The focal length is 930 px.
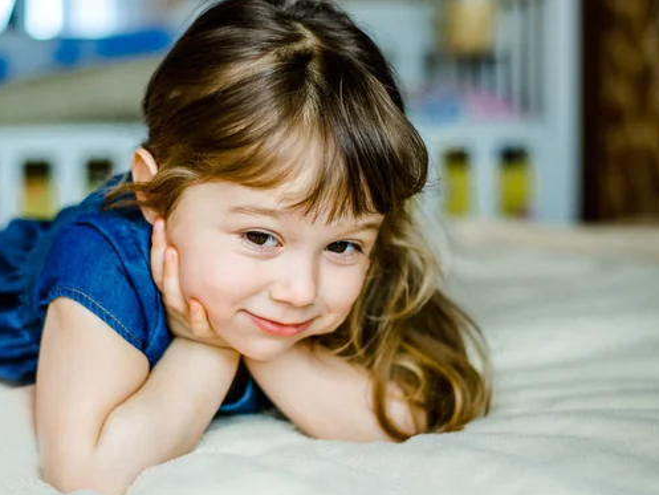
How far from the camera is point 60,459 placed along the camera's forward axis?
0.69 meters

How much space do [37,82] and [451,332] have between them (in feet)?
5.50

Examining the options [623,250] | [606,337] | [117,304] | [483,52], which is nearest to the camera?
[117,304]

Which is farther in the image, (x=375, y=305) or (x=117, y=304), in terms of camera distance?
(x=375, y=305)

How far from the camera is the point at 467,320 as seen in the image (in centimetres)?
93

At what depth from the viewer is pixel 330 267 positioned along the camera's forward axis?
72cm

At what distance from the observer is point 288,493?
0.62 metres

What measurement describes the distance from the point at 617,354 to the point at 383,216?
1.36ft

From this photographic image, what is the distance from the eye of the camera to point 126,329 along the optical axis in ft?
2.50

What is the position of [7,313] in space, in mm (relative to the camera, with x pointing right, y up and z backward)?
(-322, -66, -936)

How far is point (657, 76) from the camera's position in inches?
101

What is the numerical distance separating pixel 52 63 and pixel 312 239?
6.99 ft

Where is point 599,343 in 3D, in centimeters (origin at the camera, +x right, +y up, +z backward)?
(31, -11, -106)

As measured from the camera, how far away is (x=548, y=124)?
8.05 ft

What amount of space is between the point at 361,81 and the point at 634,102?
2.13 m

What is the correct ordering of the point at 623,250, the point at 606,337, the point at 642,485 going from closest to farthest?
the point at 642,485 < the point at 606,337 < the point at 623,250

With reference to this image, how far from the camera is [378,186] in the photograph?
71 cm

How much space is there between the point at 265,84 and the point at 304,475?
0.95 ft

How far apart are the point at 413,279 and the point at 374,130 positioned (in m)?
0.23

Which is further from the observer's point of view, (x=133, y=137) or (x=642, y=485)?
(x=133, y=137)

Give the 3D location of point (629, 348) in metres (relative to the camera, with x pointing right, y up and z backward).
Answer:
(0.34, -0.11, -1.04)

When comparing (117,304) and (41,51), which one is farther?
(41,51)

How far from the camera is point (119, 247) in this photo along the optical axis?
0.79 meters
